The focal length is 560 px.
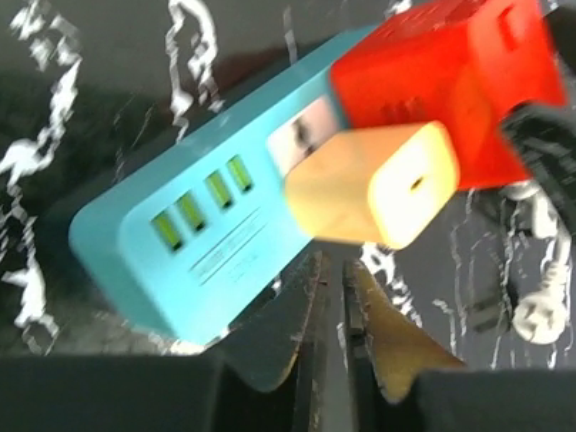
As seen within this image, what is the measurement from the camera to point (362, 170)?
169 millimetres

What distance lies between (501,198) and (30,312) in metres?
0.296

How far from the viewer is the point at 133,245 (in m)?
0.159

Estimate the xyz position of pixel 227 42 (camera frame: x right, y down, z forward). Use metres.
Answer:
(-0.023, -0.067, 0.214)

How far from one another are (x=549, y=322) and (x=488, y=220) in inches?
3.17

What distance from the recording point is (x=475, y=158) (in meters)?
0.183

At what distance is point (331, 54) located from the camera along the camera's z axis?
219 mm

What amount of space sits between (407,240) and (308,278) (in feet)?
0.189

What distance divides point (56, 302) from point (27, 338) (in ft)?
0.040

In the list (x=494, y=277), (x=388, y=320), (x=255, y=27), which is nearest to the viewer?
(x=388, y=320)

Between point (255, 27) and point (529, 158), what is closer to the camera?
point (529, 158)

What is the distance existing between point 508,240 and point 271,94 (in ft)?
0.787

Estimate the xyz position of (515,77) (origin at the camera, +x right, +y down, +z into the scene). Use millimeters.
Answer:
(76, -46, 178)

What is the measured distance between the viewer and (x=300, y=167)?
0.195m

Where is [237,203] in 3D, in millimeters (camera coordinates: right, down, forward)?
(-16, -4, 183)

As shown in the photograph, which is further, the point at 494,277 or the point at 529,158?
the point at 494,277

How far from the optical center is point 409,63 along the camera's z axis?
0.180m

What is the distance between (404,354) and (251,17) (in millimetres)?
173

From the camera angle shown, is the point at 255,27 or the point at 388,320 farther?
the point at 255,27

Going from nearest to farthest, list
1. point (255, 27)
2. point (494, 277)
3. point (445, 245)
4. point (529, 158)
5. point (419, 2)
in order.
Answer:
point (529, 158)
point (255, 27)
point (419, 2)
point (445, 245)
point (494, 277)

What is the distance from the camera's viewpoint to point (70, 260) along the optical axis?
0.582 ft

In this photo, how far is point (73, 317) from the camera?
178 millimetres

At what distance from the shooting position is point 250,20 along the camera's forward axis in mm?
222
